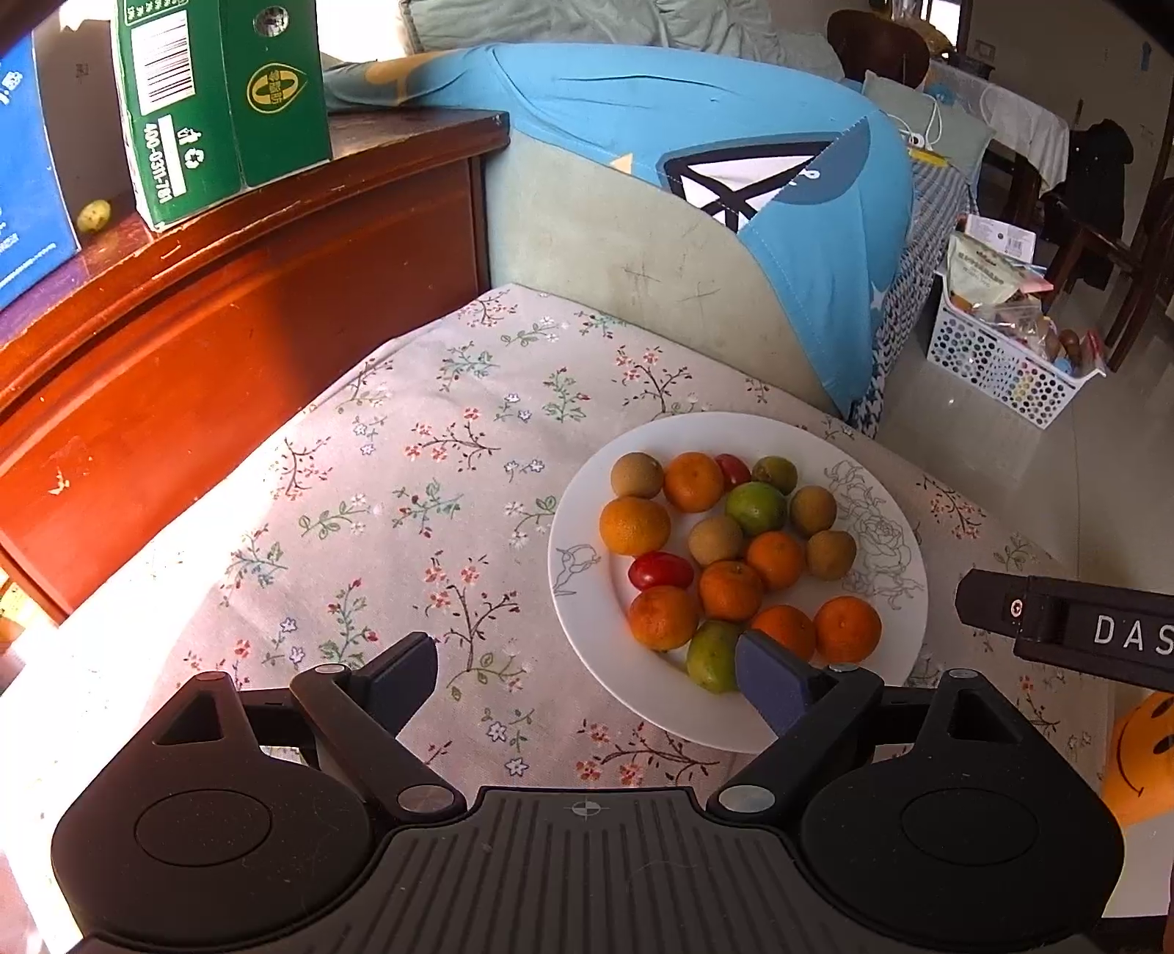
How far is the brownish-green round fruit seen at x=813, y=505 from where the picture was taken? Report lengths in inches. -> approx. 10.7 in
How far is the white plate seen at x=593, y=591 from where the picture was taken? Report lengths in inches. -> approx. 10.2 in
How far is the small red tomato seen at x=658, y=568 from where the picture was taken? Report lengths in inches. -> approx. 10.1 in
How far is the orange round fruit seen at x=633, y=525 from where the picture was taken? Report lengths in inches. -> approx. 10.2 in
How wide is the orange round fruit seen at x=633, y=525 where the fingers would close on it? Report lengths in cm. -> approx. 3.5 cm
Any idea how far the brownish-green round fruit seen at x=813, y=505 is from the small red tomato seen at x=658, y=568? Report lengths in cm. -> approx. 9.2 cm
